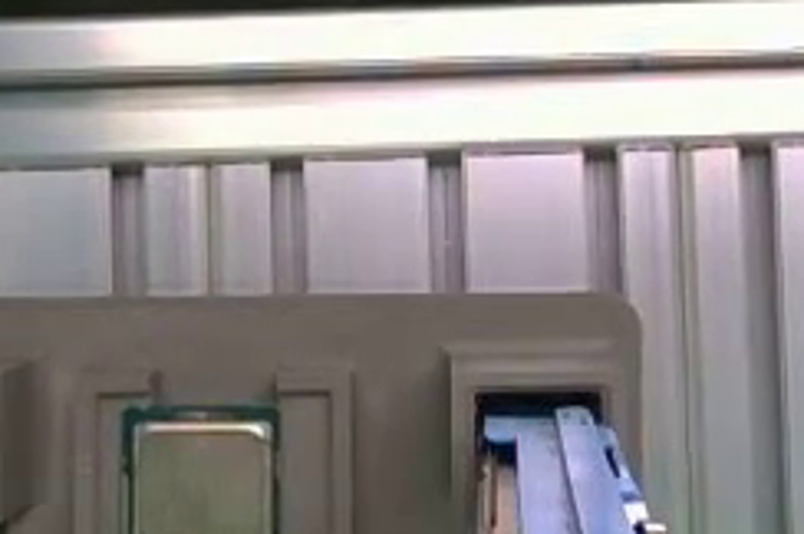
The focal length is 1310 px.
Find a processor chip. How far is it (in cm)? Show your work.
Location: (202, 479)
Edges: (126, 487), (275, 487)
Size in pixels = 275 - 126 = 149 px
True size ≈ 3.4 cm
Depth = focal length × true size / size in pixels = 1310 × 3.4 / 149 = 29.9 cm
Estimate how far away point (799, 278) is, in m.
0.33
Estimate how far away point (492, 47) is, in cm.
33.1
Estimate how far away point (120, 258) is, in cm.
32.5
